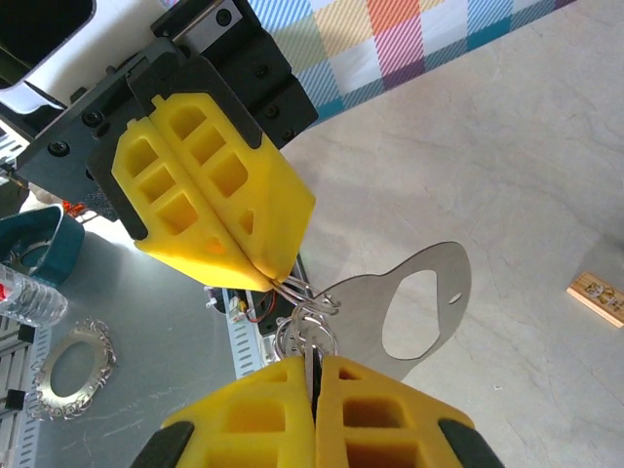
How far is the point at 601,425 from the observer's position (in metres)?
0.372

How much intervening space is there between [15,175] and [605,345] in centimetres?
129.4

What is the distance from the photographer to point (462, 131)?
0.602 metres

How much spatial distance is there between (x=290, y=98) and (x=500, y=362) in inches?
15.71

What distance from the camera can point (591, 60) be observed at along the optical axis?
0.589m

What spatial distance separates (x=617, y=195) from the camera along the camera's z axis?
47.5cm

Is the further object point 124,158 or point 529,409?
point 529,409

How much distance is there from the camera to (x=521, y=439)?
1.267 ft

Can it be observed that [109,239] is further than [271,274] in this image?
Yes

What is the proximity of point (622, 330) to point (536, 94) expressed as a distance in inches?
14.67

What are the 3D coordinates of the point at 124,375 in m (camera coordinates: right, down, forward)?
(-0.278, 0.213, 0.578)

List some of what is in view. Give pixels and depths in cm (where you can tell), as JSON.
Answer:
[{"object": "small tan wooden block", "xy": [597, 297], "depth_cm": 41.4}, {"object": "keyring", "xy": [361, 312]}]

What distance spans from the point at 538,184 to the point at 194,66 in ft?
1.731

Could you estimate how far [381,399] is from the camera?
71 mm

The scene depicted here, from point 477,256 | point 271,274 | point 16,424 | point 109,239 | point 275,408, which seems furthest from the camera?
point 109,239

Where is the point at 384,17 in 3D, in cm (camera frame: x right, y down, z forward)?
(13.2, -37.4, 65.2)

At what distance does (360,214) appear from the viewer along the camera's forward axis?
0.587 meters

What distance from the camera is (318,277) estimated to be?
1.825 ft
